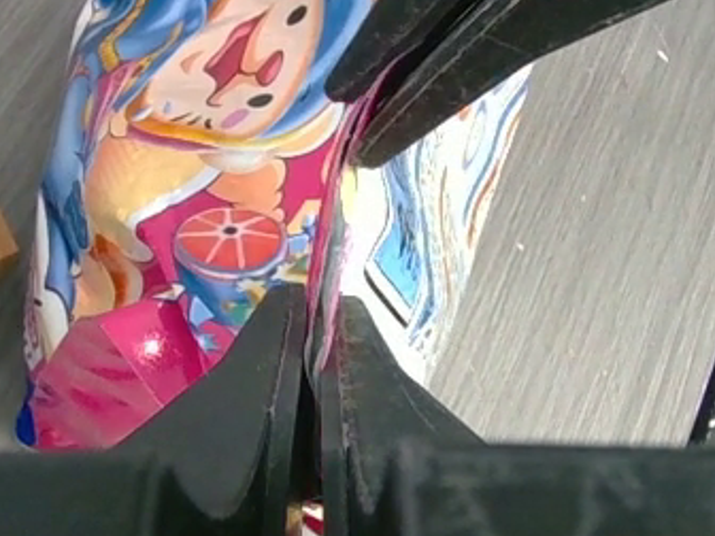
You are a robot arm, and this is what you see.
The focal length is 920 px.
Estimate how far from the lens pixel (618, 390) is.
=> 48.9 cm
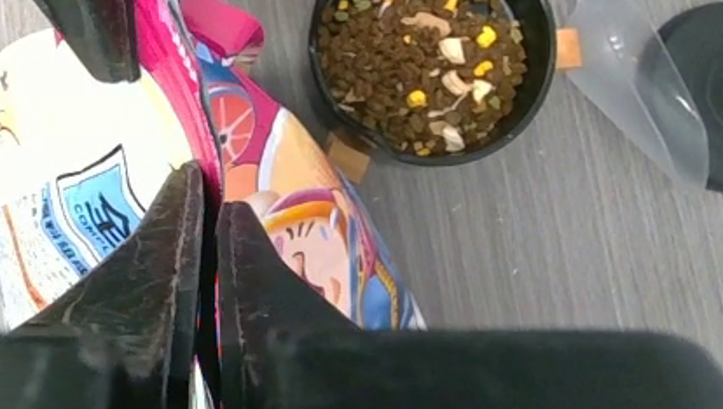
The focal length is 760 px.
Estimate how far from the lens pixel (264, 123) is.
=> 19.5 cm
